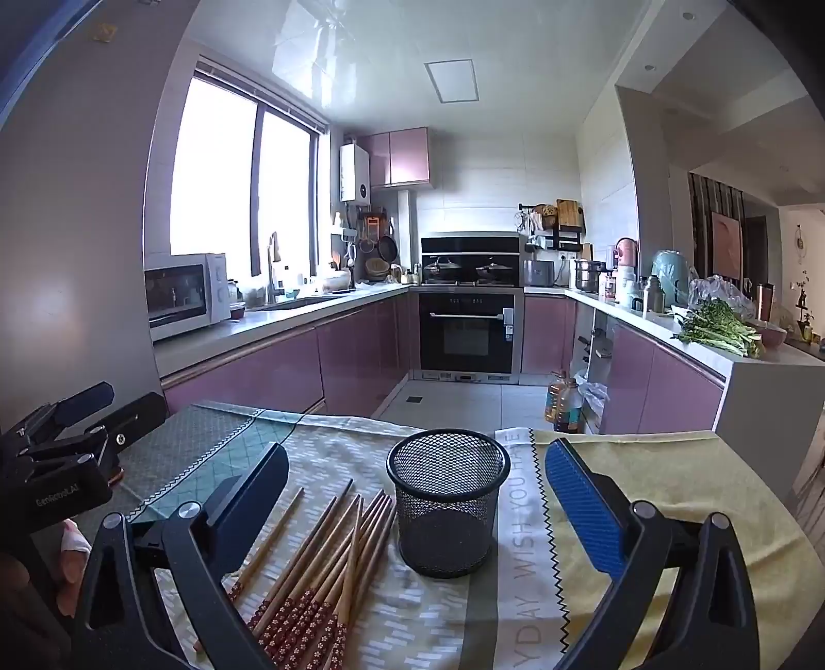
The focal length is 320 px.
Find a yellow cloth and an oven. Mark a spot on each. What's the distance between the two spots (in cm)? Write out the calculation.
Yellow cloth: at (643, 468), depth: about 29.3 cm
Oven: at (471, 329), depth: about 243.8 cm
Difference in the image plane: about 38.7 cm
Depth difference = 243.8 - 29.3 = 214.5 cm
Total distance = sqrt(difference in the image plane^2 + depth difference^2) = sqrt(38.7^2 + 214.5^2) = 218.0 cm
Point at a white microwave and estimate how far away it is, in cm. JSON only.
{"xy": [187, 291], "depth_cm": 77.9}
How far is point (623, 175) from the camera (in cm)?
138.8
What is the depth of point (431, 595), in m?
0.19
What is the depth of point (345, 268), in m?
2.39
